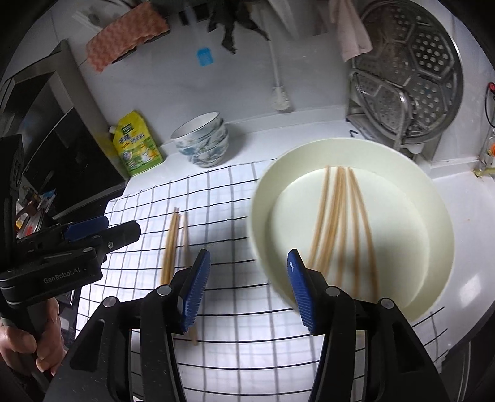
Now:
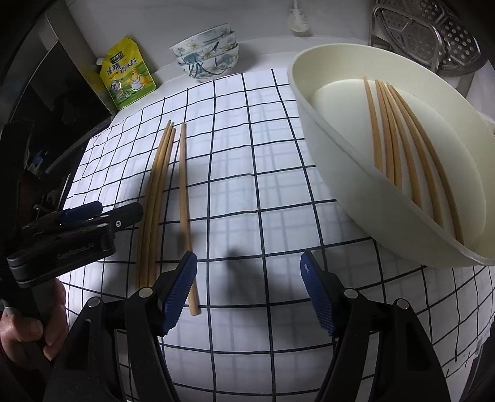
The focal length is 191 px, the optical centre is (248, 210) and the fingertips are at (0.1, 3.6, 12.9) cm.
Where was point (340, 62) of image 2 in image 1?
[304, 161]
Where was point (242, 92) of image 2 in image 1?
[229, 186]
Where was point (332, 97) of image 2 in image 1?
[293, 197]
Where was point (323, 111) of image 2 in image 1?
[280, 218]
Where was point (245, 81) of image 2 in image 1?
[232, 174]
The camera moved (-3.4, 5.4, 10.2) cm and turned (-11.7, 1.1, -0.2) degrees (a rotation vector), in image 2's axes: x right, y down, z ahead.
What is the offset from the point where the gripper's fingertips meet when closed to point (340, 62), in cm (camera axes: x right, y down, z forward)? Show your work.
In image 1: (304, 161)
Lens distortion: too large to triangulate
Estimated depth ~ 16.9 cm
Right of the camera ~ 11.9 cm
Down from the camera ~ -19.3 cm
Offset = (right, down, depth) - fingertips = (11.9, -19.3, 16.9) - (0.1, 3.6, 12.9) = (11.8, -22.9, 4.0) cm
Between the fingers? no
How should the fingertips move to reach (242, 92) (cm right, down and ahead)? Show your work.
In image 1: (229, 186)
Lens distortion: too large to triangulate
Estimated depth ~ 24.0 cm
Right of the camera ~ -0.9 cm
Down from the camera ~ -17.3 cm
Offset = (right, down, depth) - fingertips = (-0.9, -17.3, 24.0) - (0.1, 3.6, 12.9) = (-1.0, -20.9, 11.1) cm
Between the fingers? no
